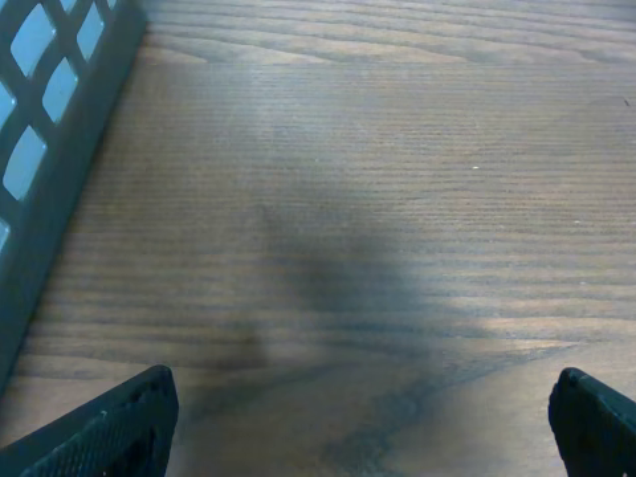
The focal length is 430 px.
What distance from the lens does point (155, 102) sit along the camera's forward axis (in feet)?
0.81

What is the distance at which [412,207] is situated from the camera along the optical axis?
0.21 metres

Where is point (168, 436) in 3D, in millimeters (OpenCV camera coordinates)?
(-32, 43, 97)

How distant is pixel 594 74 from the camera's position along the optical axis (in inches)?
10.13

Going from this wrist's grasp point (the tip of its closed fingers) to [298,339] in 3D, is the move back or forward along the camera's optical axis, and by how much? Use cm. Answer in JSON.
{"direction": "forward", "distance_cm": 8.8}

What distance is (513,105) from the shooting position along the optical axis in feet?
0.81

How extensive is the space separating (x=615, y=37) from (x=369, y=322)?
0.27 meters

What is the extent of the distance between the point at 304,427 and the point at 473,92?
207 millimetres

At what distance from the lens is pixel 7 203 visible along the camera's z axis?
0.499ft

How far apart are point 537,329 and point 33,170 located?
0.691 ft

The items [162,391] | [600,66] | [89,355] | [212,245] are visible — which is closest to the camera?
[162,391]

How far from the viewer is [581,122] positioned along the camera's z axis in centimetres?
23.9

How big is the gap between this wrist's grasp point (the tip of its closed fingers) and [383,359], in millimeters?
87

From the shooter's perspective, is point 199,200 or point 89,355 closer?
point 89,355

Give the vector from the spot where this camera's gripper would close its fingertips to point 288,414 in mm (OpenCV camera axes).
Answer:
(-20, 35, 75)

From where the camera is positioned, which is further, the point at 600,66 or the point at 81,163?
the point at 600,66

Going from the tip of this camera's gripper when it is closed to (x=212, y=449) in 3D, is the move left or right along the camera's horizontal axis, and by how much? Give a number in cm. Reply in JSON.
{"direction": "left", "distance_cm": 4.8}

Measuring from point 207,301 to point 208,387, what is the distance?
0.119 feet

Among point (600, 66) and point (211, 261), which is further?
point (600, 66)

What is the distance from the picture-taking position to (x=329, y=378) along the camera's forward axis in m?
0.18

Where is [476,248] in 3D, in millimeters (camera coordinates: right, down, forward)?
(77, 5, 202)

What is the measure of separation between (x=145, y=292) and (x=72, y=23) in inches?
4.38

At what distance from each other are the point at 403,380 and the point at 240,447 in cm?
6.8

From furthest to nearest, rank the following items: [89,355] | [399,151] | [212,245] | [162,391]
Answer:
[399,151]
[212,245]
[89,355]
[162,391]

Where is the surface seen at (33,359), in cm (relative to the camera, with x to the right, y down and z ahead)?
(-11.3, 4.8, 18.2)

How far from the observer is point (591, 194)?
0.21m

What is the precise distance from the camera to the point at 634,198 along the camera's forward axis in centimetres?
21.4
